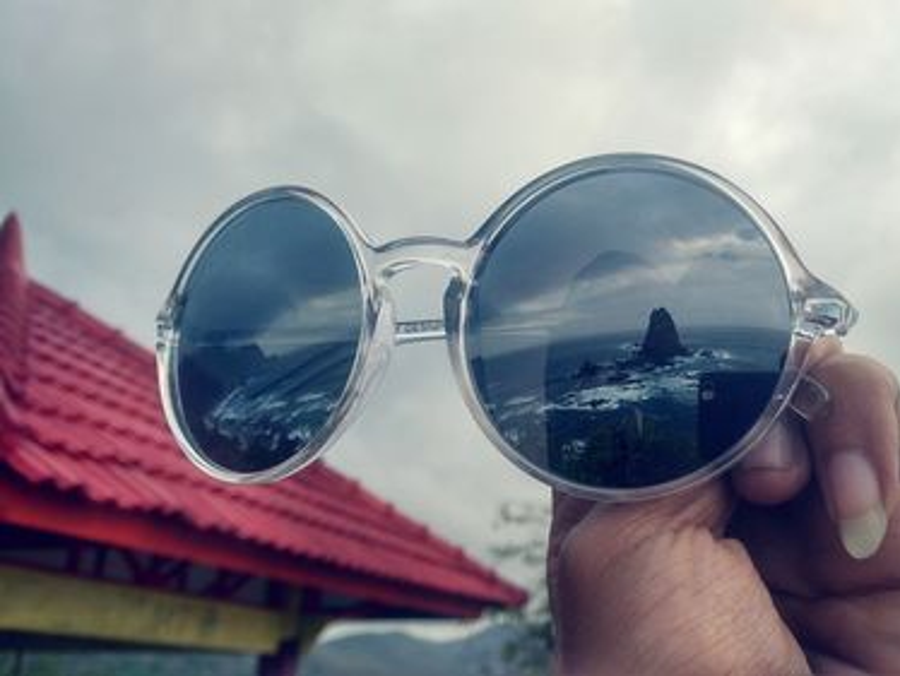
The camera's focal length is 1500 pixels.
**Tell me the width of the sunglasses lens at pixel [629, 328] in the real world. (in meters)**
0.052 m

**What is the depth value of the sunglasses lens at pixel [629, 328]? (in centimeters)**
24.5 cm

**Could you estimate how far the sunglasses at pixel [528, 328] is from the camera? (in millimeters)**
254 mm

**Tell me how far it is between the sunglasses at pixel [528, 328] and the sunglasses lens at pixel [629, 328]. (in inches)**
0.8 in

